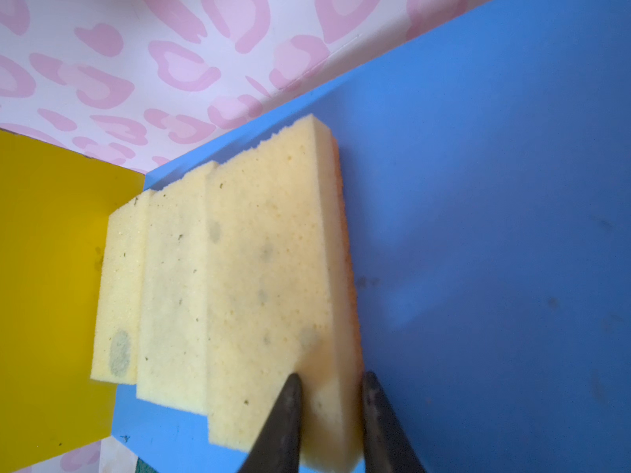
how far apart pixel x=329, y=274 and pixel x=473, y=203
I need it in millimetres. Roughly 53 millimetres.
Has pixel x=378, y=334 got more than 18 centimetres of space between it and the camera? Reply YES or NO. NO
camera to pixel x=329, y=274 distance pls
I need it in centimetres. I'd estimate 9.0 centimetres.
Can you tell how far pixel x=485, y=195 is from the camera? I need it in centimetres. 8.3 centimetres or so.
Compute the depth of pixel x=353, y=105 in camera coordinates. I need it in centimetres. 12.1 centimetres, roughly.
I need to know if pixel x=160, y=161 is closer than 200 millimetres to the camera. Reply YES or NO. NO
